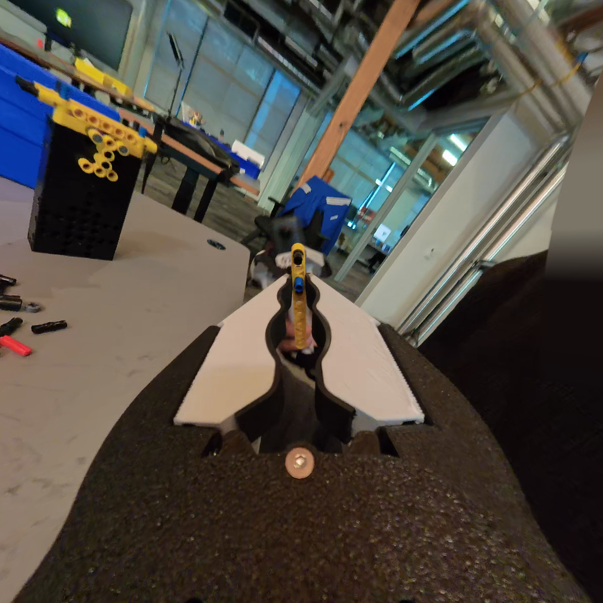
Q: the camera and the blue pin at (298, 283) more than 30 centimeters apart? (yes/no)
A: No
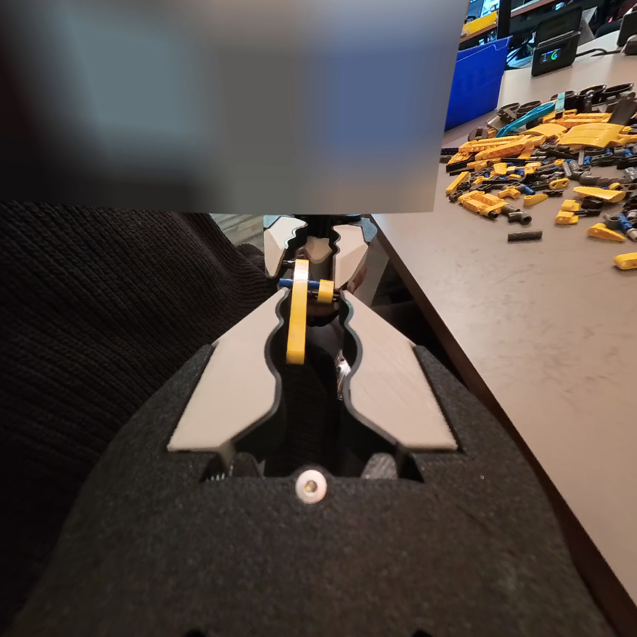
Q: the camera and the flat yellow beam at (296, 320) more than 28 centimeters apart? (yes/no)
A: No
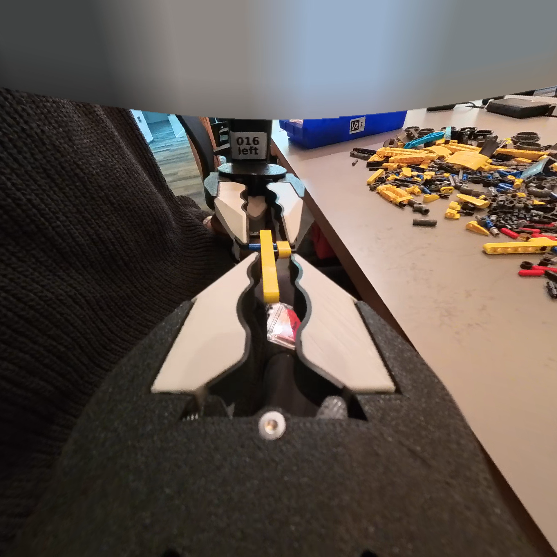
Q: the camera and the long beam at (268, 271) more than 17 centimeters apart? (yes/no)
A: No
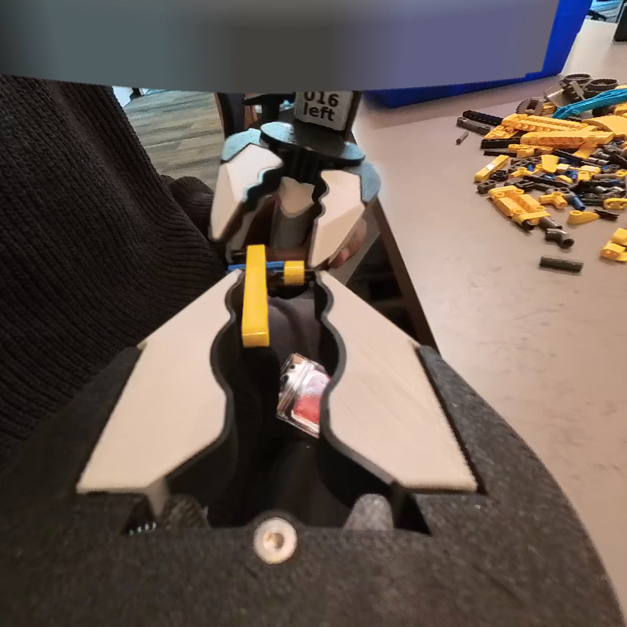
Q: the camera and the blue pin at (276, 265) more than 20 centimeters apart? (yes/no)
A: No
